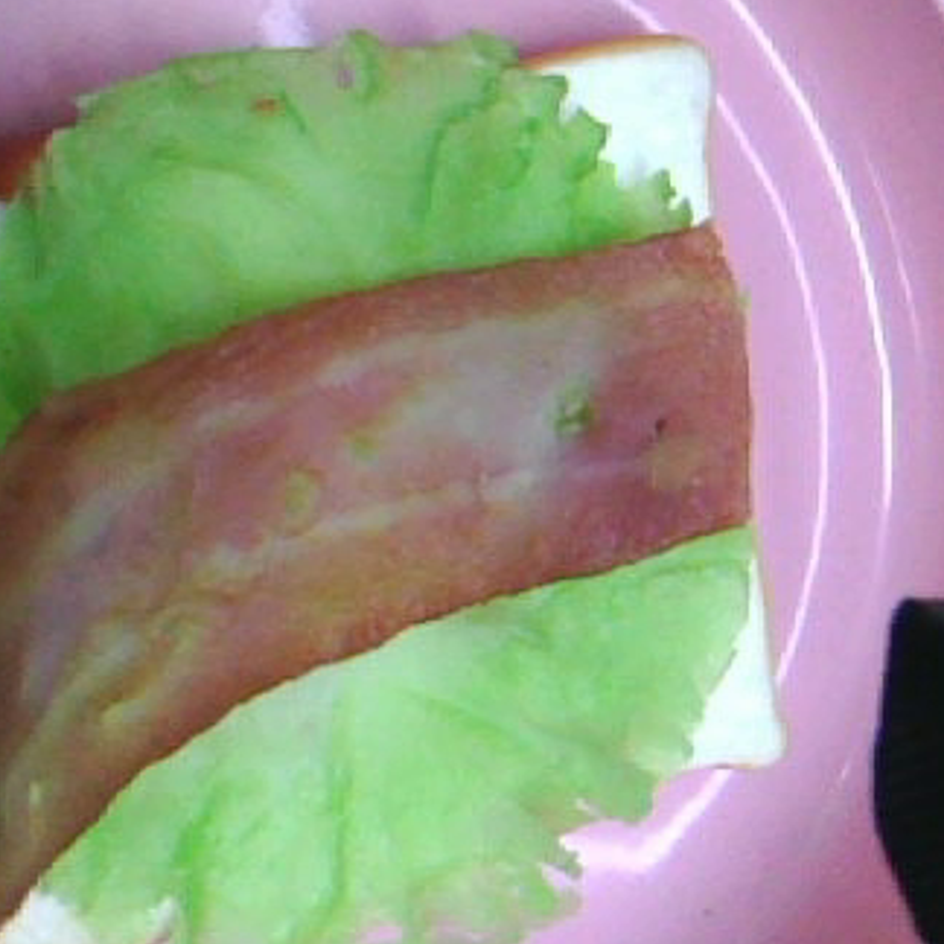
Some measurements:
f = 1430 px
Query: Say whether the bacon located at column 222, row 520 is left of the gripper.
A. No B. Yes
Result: B
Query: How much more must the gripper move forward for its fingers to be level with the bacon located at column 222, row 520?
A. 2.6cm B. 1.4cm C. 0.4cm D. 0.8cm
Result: A
